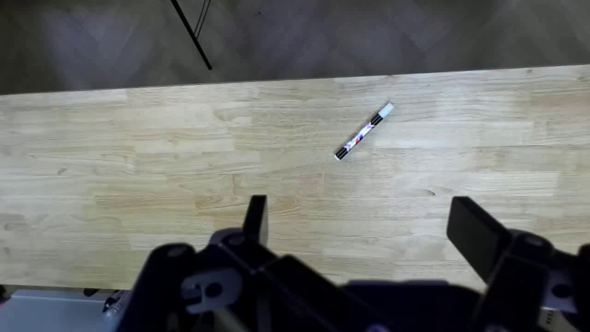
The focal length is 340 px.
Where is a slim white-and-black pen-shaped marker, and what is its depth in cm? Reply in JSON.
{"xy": [388, 109], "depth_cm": 62.6}
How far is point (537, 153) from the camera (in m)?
0.62
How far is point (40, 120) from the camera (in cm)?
75.6
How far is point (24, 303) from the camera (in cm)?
178.1
